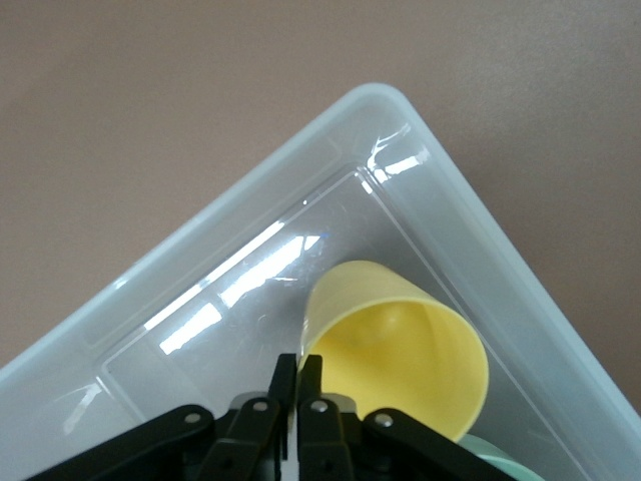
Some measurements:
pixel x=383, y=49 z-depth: 240mm
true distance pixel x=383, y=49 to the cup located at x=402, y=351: 183mm
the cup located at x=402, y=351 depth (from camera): 221mm
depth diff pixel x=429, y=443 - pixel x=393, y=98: -41mm
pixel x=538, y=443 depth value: 246mm
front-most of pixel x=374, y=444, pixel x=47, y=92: Pixel x=374, y=444
